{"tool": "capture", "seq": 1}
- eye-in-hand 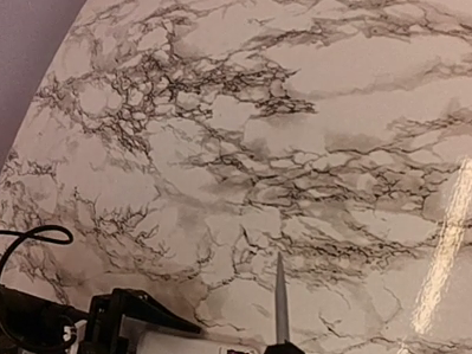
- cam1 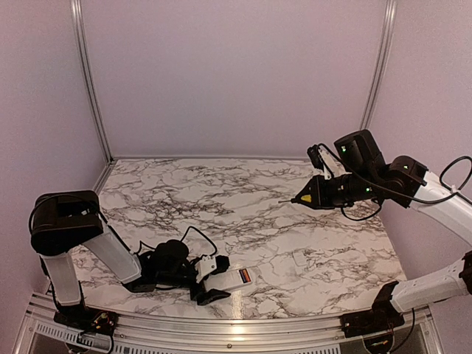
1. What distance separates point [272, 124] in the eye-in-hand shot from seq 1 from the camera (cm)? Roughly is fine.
41 centimeters
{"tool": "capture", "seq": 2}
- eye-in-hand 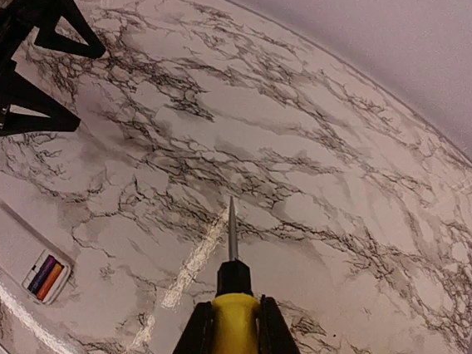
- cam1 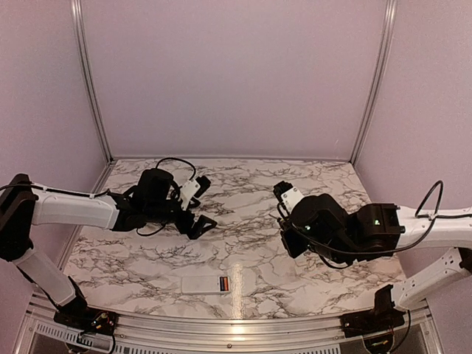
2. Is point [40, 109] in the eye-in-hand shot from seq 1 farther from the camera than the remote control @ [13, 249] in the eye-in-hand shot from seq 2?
yes
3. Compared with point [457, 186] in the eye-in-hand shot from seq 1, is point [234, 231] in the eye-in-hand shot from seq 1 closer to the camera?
no
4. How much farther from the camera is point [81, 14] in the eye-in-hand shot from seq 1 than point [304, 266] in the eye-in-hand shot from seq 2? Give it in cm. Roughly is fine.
39 centimeters
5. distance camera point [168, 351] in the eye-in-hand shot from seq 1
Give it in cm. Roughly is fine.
37 centimeters
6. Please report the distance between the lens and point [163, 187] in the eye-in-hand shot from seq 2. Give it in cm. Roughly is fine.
33 centimeters
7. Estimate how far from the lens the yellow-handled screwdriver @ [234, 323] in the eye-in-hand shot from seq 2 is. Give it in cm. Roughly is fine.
8 centimeters
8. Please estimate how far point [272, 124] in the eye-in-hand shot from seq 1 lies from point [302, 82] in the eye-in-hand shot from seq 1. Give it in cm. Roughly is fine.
5 centimeters
